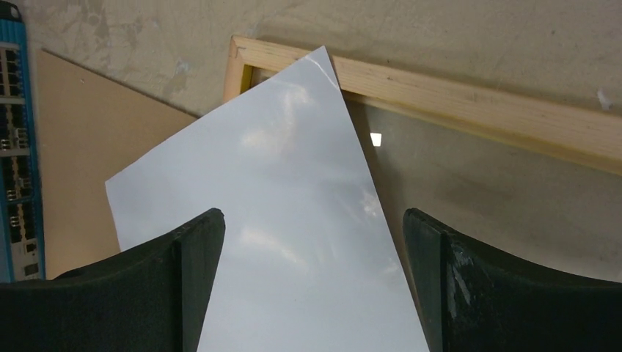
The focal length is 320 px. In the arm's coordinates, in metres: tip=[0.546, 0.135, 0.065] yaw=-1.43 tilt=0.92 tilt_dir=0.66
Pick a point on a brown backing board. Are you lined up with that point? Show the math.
Brown backing board: at (102, 124)
Going straight down, the gripper lands at: (354, 199)
Error right in the image ≈ -0.281 m
Error up in the image ≈ 0.050 m
Image right, in the arm's axes = (cos(yaw), sin(yaw)) = (cos(-1.43), sin(-1.43)) = (0.140, -0.990)
Image up, in the arm's axes = (-sin(yaw), cos(yaw)) = (0.990, 0.140)
Move = error right × image right + error up × image up = -0.281 × (0.140, -0.990) + 0.050 × (0.990, 0.140) = (0.010, 0.285) m
Goal = tip + move = (0.546, 0.135) + (0.010, 0.285) = (0.556, 0.420) m
Distance to move = √(0.010² + 0.285²) = 0.285 m
Lined up (within 0.02 m)? 0.285 ≥ 0.02, so no
